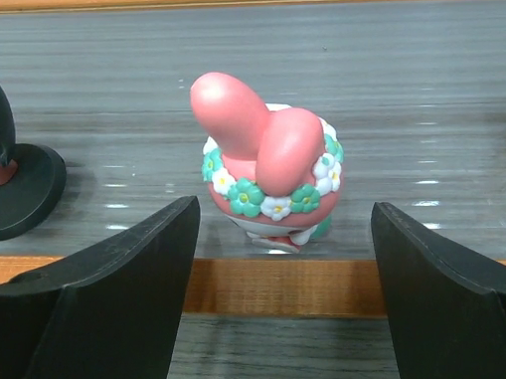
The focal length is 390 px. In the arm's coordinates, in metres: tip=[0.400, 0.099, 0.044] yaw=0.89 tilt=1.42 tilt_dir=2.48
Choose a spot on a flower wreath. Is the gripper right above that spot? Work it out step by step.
Flower wreath: at (246, 197)
Going straight down, the gripper lands at: (282, 212)
Error right in the picture ≈ -0.006 m
Error up in the picture ≈ -0.013 m, after correcting for the viewing angle (in raw pixels, the point is above the landing spot)
Picture right, in the arm's axes = (cos(yaw), sin(yaw)) = (cos(0.89), sin(0.89)) = (0.629, 0.777)
Picture up, in the arm's axes = (-sin(yaw), cos(yaw)) = (-0.777, 0.629)
Move = error right × picture right + error up × picture up = -0.006 × (0.629, 0.777) + (-0.013) × (-0.777, 0.629) = (0.006, -0.013) m
New position = tip + move = (0.400, 0.099) + (0.006, -0.013) = (0.406, 0.086) m
Distance to move = √(0.006² + (-0.013)²) = 0.014 m
Lined up (within 0.02 m)? 0.014 < 0.02, so yes
